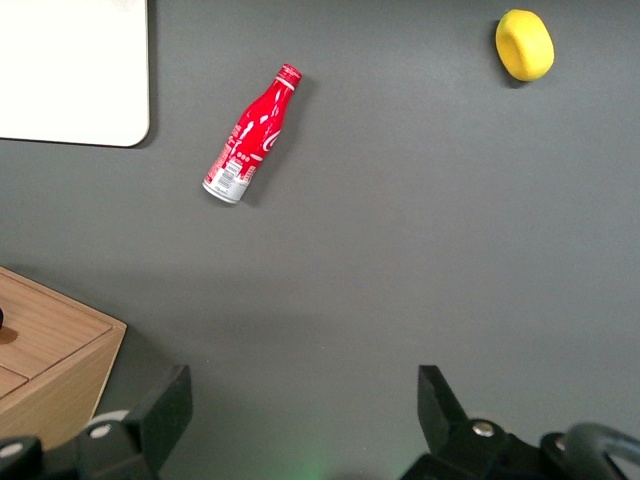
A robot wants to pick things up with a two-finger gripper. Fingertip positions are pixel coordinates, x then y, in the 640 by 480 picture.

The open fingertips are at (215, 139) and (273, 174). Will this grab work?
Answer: Yes

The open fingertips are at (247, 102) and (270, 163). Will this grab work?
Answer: Yes

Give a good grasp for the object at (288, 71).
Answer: [[234, 119], [280, 149]]

